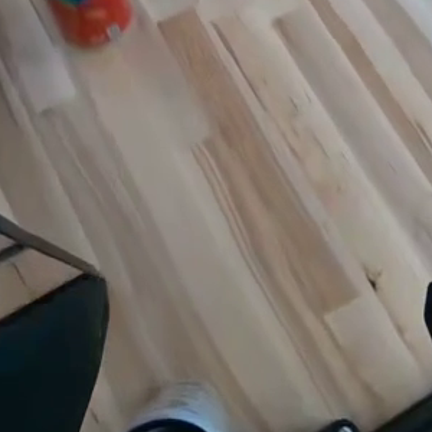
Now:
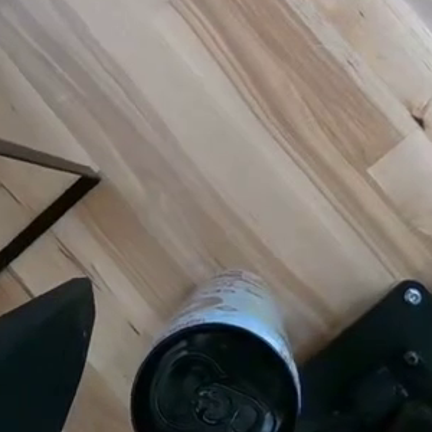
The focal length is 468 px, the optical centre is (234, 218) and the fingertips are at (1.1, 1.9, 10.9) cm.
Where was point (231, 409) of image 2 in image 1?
out of view
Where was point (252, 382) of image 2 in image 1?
out of view
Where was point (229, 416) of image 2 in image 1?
out of view
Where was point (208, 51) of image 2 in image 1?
[212, 191]
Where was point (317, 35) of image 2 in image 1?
[302, 198]
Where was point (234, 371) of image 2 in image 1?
out of view
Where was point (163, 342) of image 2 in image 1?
[138, 428]
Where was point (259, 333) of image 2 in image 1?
out of view
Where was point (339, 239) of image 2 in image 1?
[290, 370]
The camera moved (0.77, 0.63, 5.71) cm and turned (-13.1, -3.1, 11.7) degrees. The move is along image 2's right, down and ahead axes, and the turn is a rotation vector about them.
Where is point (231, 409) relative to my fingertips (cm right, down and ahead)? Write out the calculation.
In image 1: out of view, so can't triangulate
Depth by eye ≈ 15.0 cm
Right of the camera = (x - centre x) × depth / focal length = (231 - 234) × 15.0 / 468 = -0.1 cm
Down from the camera = (y - centre y) × depth / focal length = (409 - 218) × 15.0 / 468 = 6.1 cm
Offset = (right, down, depth) - fingertips = (-0.1, 6.1, 15.0) - (1.1, 1.9, 10.9) = (-1.2, 4.2, 4.1) cm
Would the fingertips close on that exact spot? no
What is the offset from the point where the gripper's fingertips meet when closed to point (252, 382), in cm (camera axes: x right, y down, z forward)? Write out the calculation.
In image 1: out of view, so can't triangulate
Depth by eye ≈ 15.0 cm
Right of the camera = (x - centre x) × depth / focal length = (252 - 234) × 15.0 / 468 = 0.6 cm
Down from the camera = (y - centre y) × depth / focal length = (382 - 218) × 15.0 / 468 = 5.3 cm
Offset = (right, down, depth) - fingertips = (0.6, 5.3, 15.0) - (1.1, 1.9, 10.9) = (-0.5, 3.4, 4.1) cm
Would the fingertips close on that exact spot? no
